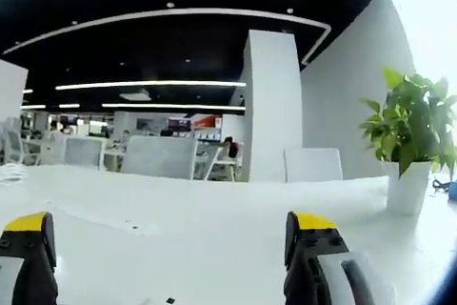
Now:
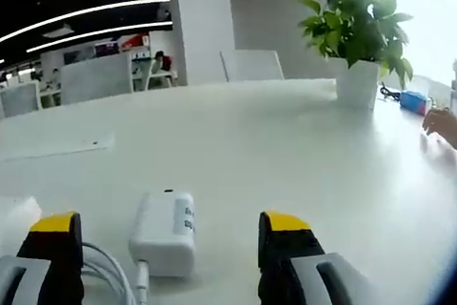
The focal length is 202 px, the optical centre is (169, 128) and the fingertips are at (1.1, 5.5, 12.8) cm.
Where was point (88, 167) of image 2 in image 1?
[119, 248]
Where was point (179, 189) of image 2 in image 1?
[181, 302]
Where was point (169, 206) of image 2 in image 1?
out of view
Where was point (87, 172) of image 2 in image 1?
[116, 253]
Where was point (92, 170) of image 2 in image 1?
[122, 253]
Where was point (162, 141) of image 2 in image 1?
[196, 245]
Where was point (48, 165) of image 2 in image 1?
[85, 231]
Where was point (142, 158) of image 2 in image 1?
[170, 257]
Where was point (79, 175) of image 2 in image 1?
[108, 253]
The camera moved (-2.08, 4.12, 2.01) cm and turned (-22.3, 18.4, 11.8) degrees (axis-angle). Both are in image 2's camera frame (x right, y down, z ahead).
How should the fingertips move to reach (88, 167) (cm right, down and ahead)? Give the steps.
In image 1: (119, 248)
Lens distortion: too large to triangulate
Depth by eye ≈ 25.3 cm
Right of the camera ≈ -11.0 cm
Down from the camera ≈ 5.3 cm
Offset = (right, down, depth) - fingertips = (-11.0, 5.3, 25.3) - (1.1, 5.5, 12.8) = (-12.1, -0.2, 12.5) cm
Between the fingers? no
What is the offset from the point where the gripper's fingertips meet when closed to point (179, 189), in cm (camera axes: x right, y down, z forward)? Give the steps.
In image 1: (181, 302)
Lens distortion: too large to triangulate
Depth by eye ≈ 19.2 cm
Right of the camera ≈ 1.0 cm
Down from the camera ≈ 6.0 cm
Offset = (right, down, depth) - fingertips = (1.0, 6.0, 19.2) - (1.1, 5.5, 12.8) = (-0.1, 0.5, 6.4) cm
Between the fingers? no
